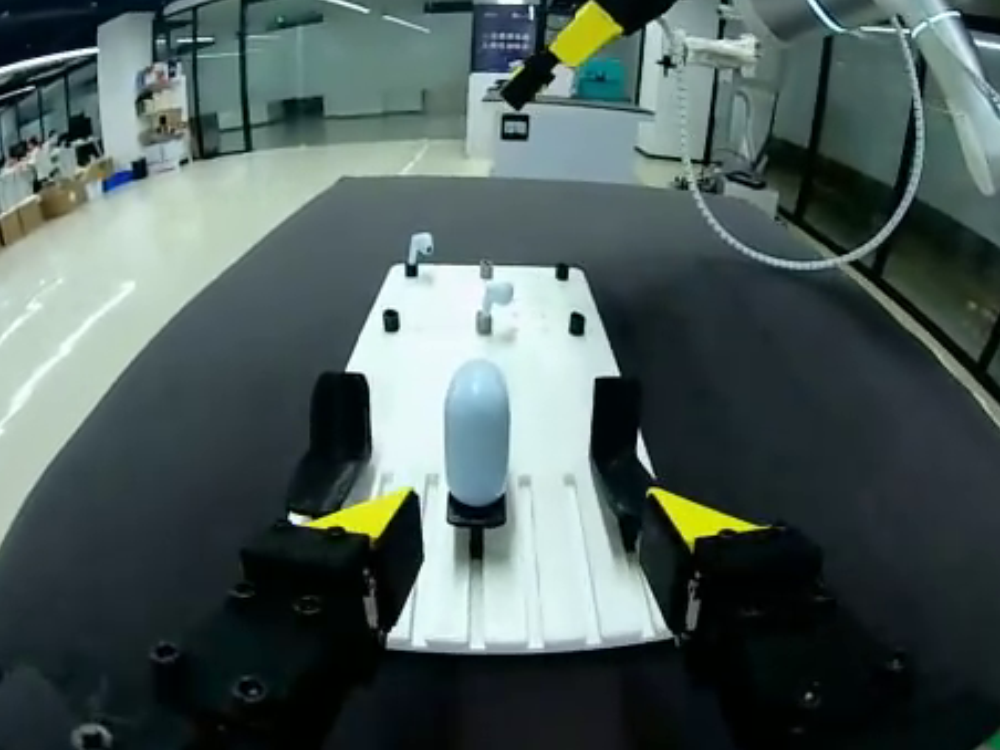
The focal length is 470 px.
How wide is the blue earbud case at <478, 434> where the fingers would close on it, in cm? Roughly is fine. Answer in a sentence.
To fit around the blue earbud case at <478, 434>, the fingers should spread 2 centimetres.
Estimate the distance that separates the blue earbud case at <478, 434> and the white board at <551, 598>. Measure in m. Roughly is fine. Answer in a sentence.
The blue earbud case at <478, 434> and the white board at <551, 598> sit about 0.07 metres from each other.
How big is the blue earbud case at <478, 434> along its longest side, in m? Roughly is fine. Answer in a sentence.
Physically, the blue earbud case at <478, 434> is about 0.05 metres in length.
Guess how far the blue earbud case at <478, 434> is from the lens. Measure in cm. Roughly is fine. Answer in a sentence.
The blue earbud case at <478, 434> is at a depth of 15 centimetres.
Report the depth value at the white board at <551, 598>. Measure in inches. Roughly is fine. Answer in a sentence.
In this image, the depth of the white board at <551, 598> is roughly 6 inches.
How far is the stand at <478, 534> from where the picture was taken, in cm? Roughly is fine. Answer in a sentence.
Relative to the camera, the stand at <478, 534> sits at a depth of 16 centimetres.
